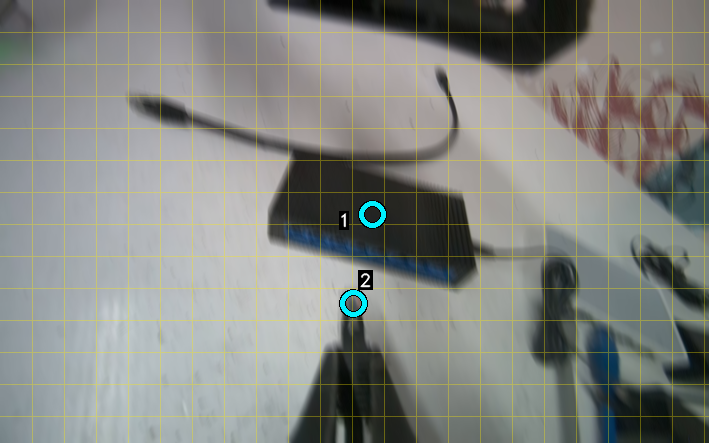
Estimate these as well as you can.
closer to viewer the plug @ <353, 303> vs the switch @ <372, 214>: plug
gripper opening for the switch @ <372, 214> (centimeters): 6.8
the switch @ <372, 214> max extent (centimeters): 13.8
